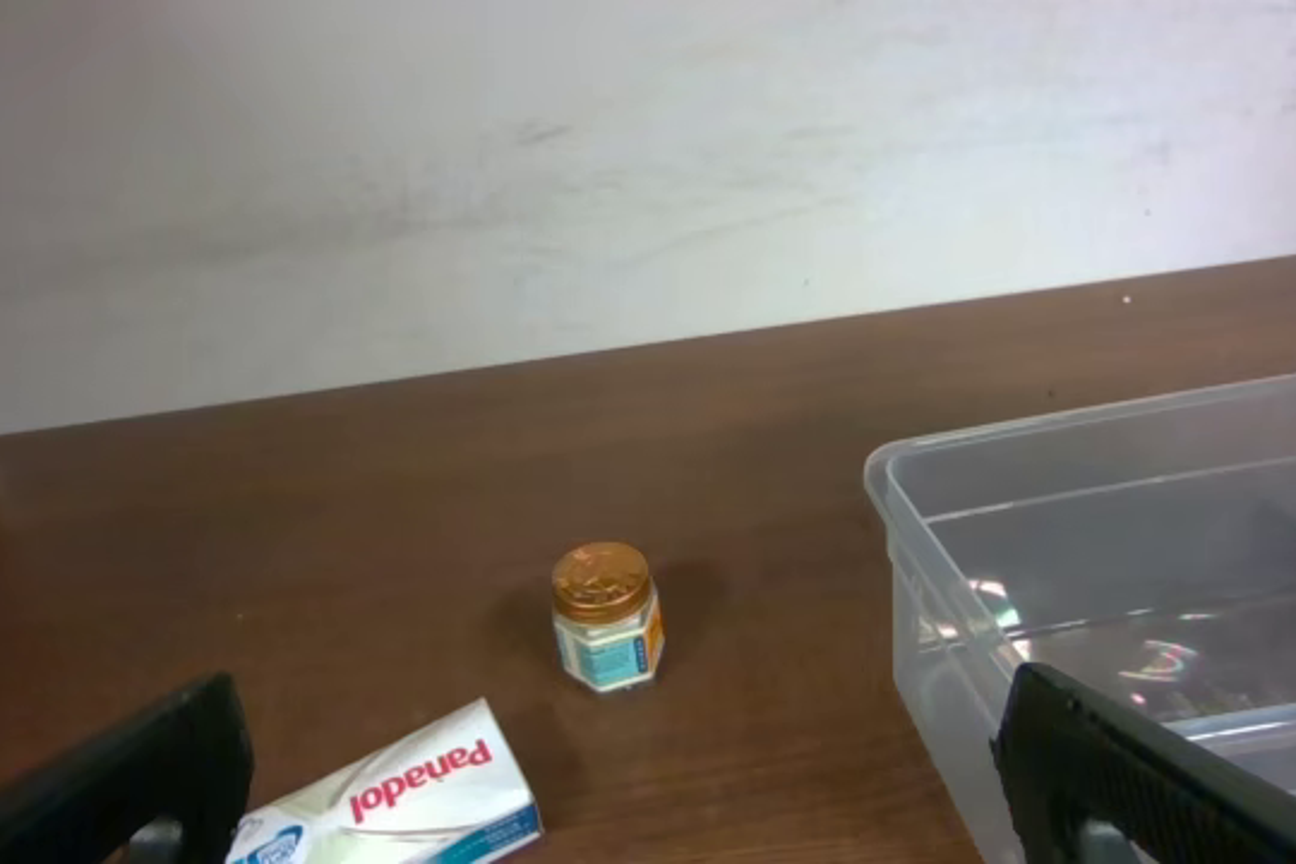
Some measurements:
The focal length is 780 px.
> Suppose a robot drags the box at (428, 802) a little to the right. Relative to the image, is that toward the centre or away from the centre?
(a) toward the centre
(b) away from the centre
(a) toward the centre
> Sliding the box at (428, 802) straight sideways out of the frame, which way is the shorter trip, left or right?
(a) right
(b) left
(b) left
